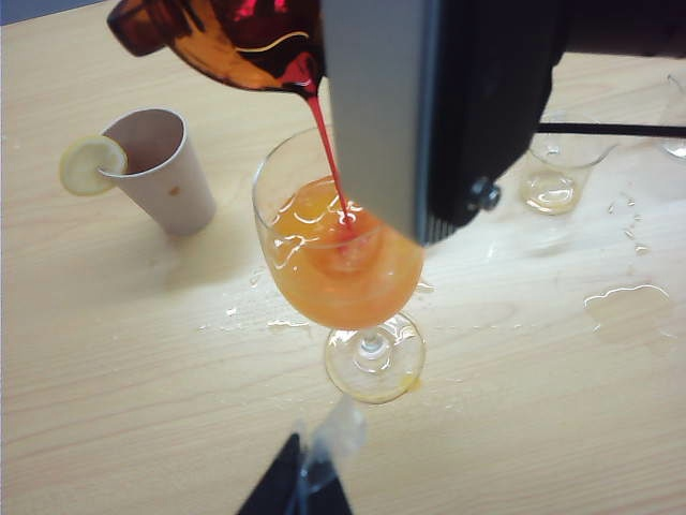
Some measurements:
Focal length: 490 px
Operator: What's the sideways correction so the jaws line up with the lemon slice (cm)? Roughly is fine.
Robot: left: 19 centimeters
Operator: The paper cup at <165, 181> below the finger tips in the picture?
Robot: no
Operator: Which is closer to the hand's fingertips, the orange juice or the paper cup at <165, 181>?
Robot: the orange juice
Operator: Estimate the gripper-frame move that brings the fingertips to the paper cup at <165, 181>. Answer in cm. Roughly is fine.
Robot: left: 14 centimeters, down: 5 centimeters, forward: 29 centimeters
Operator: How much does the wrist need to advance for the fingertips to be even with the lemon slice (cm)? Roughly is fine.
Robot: 29 centimeters
